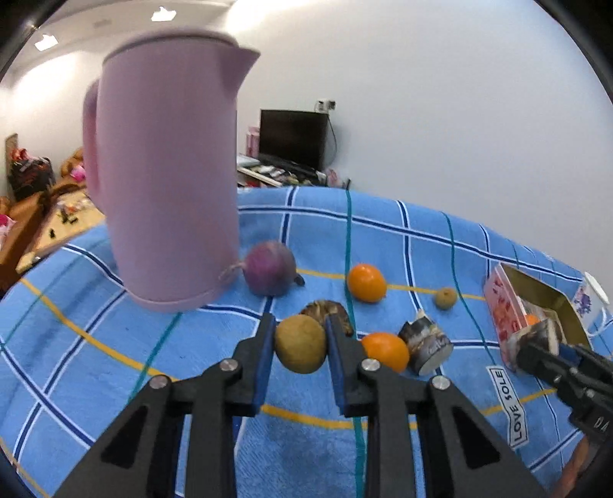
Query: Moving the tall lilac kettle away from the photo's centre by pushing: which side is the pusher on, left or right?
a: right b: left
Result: a: right
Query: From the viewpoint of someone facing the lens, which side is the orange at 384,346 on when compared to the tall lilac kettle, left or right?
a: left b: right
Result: a: left
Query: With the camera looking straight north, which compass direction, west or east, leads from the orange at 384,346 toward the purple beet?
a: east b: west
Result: b: west
